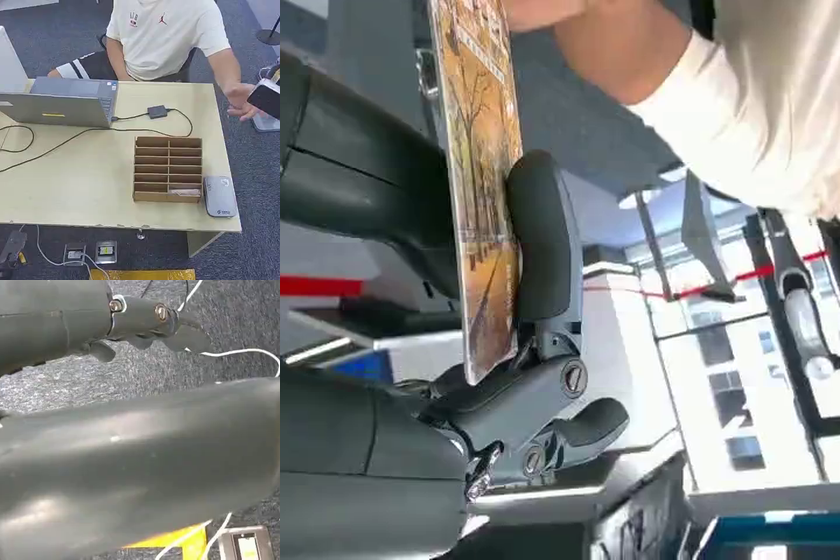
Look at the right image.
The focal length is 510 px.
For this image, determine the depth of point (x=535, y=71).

It's 1.97 meters away.

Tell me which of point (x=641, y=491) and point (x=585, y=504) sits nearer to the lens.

That would be point (x=641, y=491).

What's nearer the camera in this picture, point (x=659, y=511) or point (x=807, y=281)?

Pretty sure it's point (x=807, y=281).

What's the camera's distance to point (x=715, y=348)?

Around 5.01 meters.

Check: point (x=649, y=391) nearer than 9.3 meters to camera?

yes

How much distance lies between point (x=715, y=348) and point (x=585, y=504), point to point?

roughly 1.92 meters

